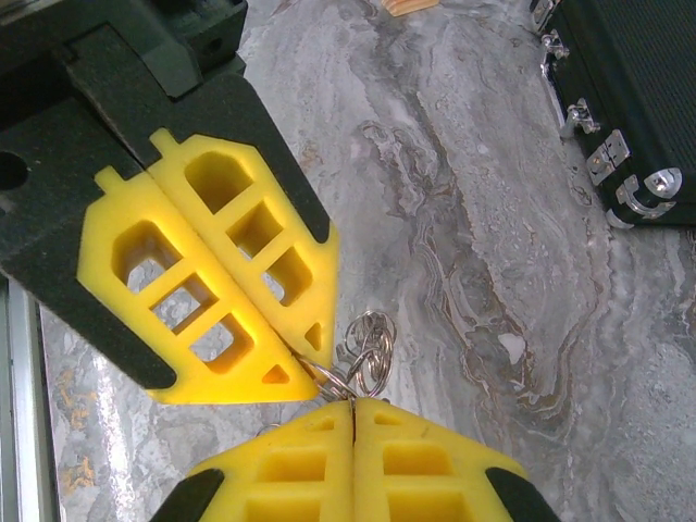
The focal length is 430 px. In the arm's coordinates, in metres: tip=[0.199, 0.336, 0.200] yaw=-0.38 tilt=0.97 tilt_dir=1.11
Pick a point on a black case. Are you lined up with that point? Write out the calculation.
Black case: at (625, 87)
Where the gripper would land if lowered vertically: (319, 473)
Offset right in the image: about 0.232 m
Offset up in the image: about 0.267 m
Image right, in the arm's axes = (cos(yaw), sin(yaw)) = (cos(-0.38), sin(-0.38)) = (0.929, -0.371)
Image up, in the arm's axes = (-sin(yaw), cos(yaw)) = (0.371, 0.929)
Move = offset right * image right + offset up * image up = 0.232 * (0.929, -0.371) + 0.267 * (0.371, 0.929) = (0.315, 0.162) m
Target = tip + move = (0.199, 0.336) + (0.315, 0.162) = (0.514, 0.498) m
Distance to move = sqrt(0.315^2 + 0.162^2) = 0.354 m
Lined up (within 0.02 m)? 0.354 >= 0.02, so no
